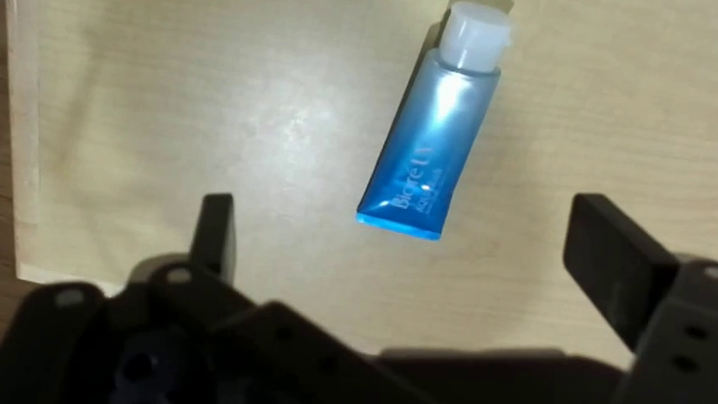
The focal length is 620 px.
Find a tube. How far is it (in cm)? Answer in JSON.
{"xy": [403, 207], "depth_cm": 36.9}
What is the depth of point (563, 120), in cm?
34.8
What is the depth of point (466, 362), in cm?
9.6
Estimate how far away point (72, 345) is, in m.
0.096
